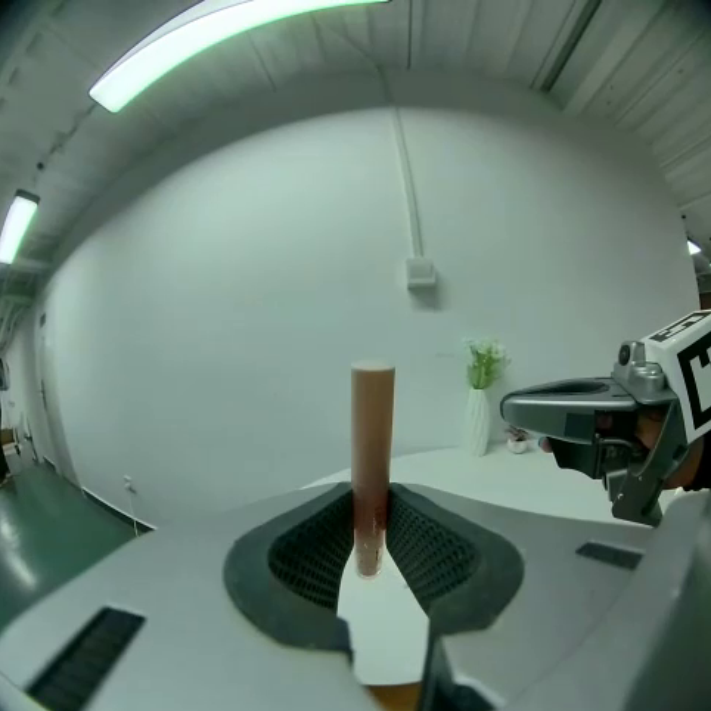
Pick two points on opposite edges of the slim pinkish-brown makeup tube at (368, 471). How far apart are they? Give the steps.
Actual span ≈ 1.6 cm
Edge pixels: (351, 471), (388, 471)
Span in pixels = 388 - 351 = 37 px
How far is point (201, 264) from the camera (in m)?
0.749
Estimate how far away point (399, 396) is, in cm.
72.5
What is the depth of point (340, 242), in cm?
69.4
